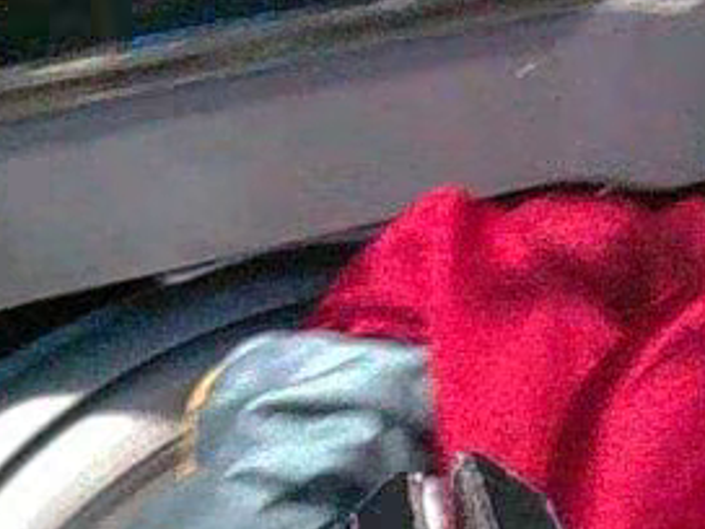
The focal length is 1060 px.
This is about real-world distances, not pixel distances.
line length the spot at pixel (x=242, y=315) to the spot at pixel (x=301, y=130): 92 millimetres.
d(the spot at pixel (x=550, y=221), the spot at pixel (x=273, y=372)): 102 millimetres.
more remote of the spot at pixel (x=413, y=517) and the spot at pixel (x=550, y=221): The spot at pixel (x=550, y=221).
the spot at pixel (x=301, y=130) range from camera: 356 millimetres.
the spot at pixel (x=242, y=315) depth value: 417 millimetres.
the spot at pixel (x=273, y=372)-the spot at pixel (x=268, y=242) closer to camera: The spot at pixel (x=273, y=372).
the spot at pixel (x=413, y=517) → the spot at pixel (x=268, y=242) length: 278 millimetres.
